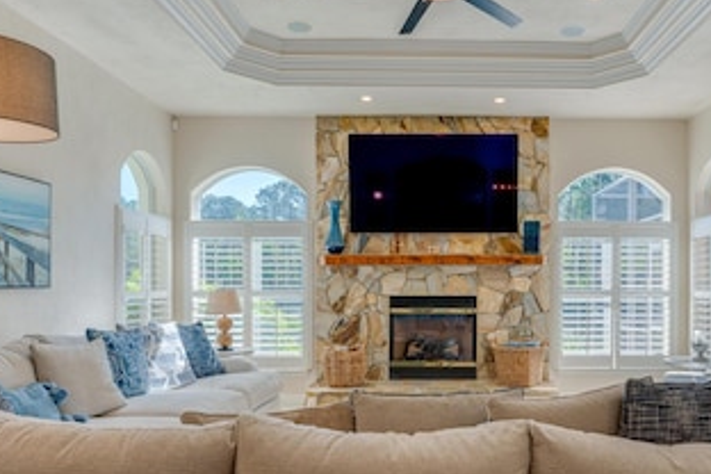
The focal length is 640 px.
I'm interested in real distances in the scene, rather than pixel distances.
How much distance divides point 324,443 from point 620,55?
457 centimetres

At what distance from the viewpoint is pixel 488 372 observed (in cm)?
631

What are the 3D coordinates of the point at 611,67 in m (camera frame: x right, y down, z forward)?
(2.15, -1.40, 5.16)

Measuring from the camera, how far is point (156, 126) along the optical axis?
6.53 m

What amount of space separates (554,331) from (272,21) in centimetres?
394

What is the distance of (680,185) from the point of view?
20.6 ft

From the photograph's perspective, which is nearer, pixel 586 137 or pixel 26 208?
pixel 26 208

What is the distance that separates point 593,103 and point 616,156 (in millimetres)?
818

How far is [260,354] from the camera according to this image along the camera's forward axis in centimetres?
675

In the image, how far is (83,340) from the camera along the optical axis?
4.43m

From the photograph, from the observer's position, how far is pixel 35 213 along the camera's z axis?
451 centimetres

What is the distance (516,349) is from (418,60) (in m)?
2.83

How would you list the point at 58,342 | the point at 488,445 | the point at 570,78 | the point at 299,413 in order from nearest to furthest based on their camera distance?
the point at 488,445, the point at 299,413, the point at 58,342, the point at 570,78

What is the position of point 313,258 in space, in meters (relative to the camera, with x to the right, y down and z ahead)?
(-0.40, 0.25, 6.73)

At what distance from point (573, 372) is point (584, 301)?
752 mm

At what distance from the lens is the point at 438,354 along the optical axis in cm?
644

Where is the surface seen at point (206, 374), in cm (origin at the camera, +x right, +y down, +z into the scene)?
(-116, 113, 525)

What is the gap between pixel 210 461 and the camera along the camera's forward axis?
1582 millimetres

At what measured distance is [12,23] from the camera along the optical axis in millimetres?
4361

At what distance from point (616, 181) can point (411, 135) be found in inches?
87.7

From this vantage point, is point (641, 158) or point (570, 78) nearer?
point (570, 78)

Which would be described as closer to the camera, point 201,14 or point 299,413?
point 299,413

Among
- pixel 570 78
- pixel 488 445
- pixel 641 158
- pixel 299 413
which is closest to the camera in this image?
pixel 488 445
